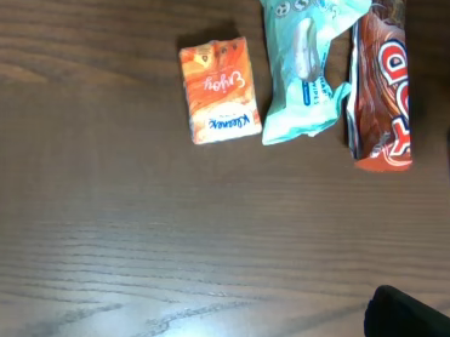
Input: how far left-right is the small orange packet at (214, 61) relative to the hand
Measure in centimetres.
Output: That's 2.7 cm right.
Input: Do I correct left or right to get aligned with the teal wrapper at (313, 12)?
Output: Right, as far as I can tell.
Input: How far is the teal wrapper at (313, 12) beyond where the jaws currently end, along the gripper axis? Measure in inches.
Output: Still 9.2 in.
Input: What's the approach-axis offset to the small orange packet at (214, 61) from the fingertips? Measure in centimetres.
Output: 23.0 cm forward.
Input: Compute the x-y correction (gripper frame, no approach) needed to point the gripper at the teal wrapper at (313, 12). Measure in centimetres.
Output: Go 9.8 cm right and 4.9 cm up.
